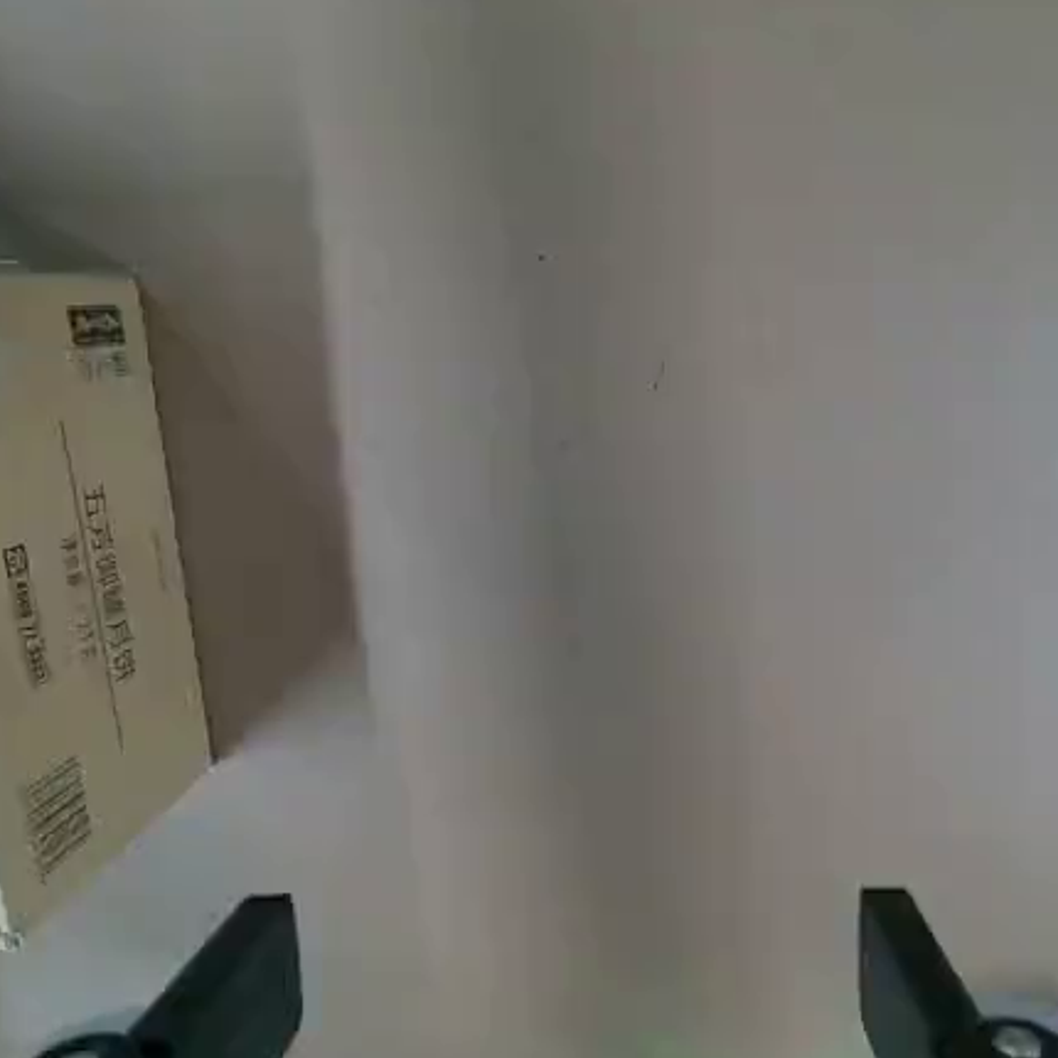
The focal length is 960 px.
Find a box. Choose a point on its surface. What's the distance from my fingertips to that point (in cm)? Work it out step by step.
Where the fingertips would meet: at (588, 896), depth ≈ 15.6 cm
Box: at (28, 712), depth ≈ 50.4 cm
Ahead = object depth - fingertip depth = 50.4 - 15.6 = 34.8 cm
Right of the fingertips ≈ -31.8 cm
Down from the fingertips ≈ 2.5 cm
Distance = √(ahead² + right² + down²) = √(34.8² + (-31.8)² + 2.5²) = 47.2 cm
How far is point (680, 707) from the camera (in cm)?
63.7
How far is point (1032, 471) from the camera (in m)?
0.569
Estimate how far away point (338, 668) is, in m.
0.656
